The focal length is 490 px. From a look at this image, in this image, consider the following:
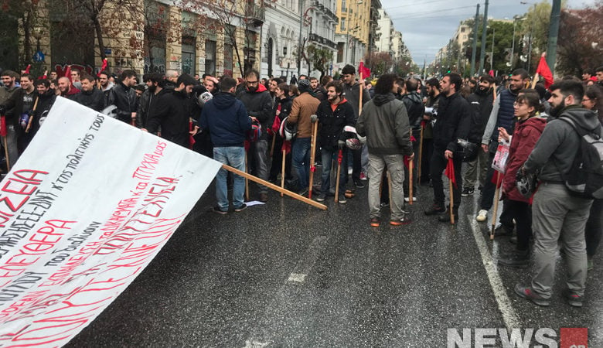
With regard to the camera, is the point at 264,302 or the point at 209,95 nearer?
the point at 264,302

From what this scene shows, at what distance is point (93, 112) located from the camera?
4906 mm

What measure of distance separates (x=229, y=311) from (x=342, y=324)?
0.93 metres

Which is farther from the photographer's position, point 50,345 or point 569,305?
point 569,305

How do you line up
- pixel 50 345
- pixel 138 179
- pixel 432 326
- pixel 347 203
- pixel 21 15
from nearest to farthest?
1. pixel 50 345
2. pixel 432 326
3. pixel 138 179
4. pixel 347 203
5. pixel 21 15

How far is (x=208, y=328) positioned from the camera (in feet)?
12.3

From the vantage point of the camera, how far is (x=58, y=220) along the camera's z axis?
4156 millimetres

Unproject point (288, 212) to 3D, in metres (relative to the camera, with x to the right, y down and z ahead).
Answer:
(-0.19, 0.56, 7.22)

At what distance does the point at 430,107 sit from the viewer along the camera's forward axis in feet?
30.0

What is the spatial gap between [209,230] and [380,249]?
7.08ft

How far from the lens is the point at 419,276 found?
16.0 ft

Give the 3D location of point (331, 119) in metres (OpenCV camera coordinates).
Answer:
(0.47, -0.86, 7.79)

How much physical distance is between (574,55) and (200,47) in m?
34.5

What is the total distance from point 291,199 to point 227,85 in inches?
87.2

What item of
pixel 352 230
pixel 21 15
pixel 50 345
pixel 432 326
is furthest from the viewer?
pixel 21 15

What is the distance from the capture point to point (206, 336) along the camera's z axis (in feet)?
11.9

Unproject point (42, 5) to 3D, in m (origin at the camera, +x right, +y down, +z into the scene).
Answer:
(-9.36, -6.12, 17.84)

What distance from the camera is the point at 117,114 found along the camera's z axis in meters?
8.49

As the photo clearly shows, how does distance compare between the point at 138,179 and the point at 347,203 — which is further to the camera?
the point at 347,203

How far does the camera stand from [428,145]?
916 centimetres

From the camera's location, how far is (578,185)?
4.04m

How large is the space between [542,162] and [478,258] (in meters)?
1.65

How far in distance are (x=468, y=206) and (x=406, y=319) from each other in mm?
4238
